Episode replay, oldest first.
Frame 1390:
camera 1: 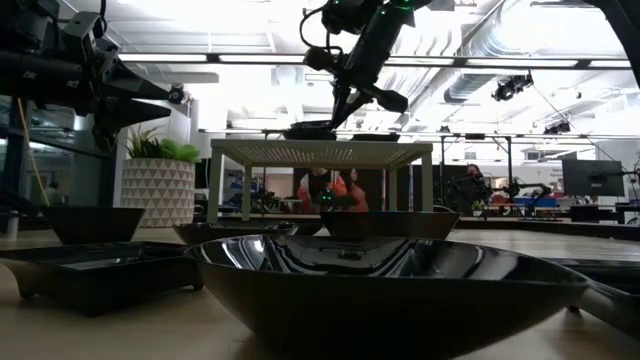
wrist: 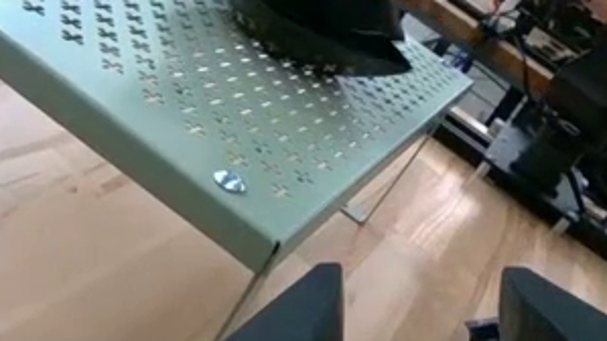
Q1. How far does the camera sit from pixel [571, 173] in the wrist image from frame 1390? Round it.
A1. 0.85 m.

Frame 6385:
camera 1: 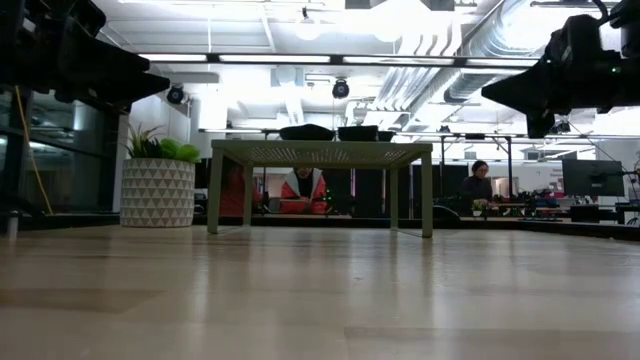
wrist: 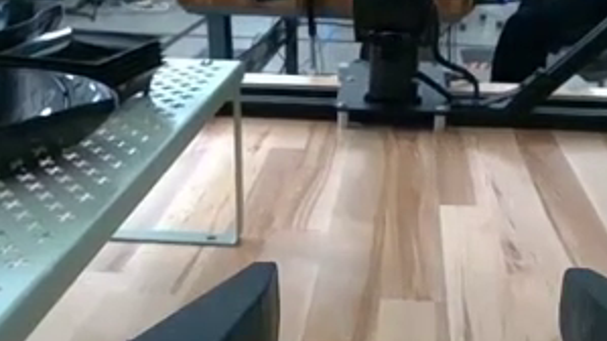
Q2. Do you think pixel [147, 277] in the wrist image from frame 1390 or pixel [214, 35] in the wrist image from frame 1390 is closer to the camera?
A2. Pixel [214, 35] in the wrist image from frame 1390.

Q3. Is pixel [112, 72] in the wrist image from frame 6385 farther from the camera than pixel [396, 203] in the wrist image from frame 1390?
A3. Nope.

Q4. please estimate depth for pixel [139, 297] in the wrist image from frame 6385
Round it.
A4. 0.44 m.

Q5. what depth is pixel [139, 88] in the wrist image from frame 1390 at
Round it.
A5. 0.21 m.

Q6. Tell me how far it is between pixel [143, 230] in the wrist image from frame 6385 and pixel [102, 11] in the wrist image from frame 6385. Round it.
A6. 4.82 m.

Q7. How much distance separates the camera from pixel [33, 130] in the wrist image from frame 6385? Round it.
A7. 0.26 m.

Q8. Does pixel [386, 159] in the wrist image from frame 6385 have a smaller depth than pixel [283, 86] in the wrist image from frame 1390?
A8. Nope.

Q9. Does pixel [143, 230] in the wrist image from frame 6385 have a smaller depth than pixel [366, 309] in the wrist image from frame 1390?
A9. Nope.

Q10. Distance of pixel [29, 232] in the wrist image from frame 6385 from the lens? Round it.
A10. 0.24 m.

